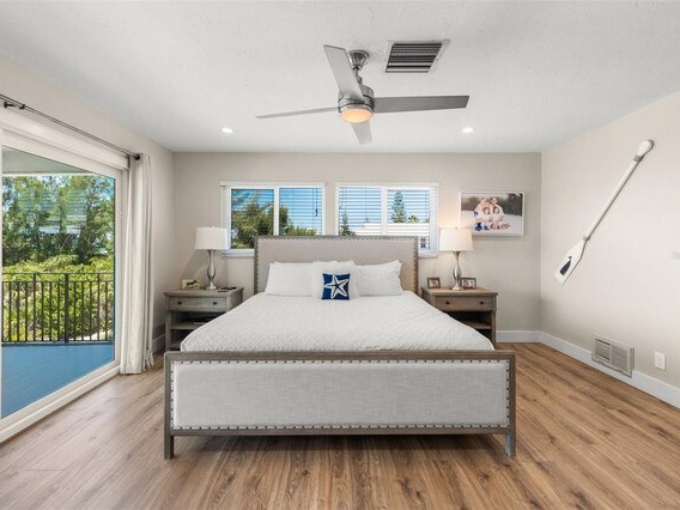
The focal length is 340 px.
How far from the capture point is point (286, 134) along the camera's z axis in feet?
12.2

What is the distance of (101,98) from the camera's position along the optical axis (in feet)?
9.20

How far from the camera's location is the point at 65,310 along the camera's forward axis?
10.0ft

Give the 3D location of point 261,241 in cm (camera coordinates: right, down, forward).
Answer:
(-101, -18, 437)

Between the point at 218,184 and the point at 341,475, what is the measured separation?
12.1 feet

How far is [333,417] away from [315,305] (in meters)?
1.16

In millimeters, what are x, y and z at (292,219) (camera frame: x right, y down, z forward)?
(-631, -465, 4532)

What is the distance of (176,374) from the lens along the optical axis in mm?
2005

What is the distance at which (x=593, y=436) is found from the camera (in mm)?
2311

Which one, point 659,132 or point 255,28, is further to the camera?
point 659,132

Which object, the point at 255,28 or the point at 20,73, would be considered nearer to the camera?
the point at 255,28

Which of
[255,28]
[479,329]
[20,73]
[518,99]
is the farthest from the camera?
[479,329]

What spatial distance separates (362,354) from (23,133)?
2718 millimetres

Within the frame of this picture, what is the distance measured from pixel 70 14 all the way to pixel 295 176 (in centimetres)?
282

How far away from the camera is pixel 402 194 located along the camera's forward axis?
4585 millimetres

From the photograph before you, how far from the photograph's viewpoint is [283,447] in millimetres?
2144

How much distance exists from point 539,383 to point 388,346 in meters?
1.98

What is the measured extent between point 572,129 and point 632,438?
9.56ft

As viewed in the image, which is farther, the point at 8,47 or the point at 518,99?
the point at 518,99

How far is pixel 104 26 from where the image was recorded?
189cm

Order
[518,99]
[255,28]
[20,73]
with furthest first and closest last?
[518,99] → [20,73] → [255,28]

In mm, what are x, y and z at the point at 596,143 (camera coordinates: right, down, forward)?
(2654, -1159, 3640)

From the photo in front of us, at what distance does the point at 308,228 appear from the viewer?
179 inches
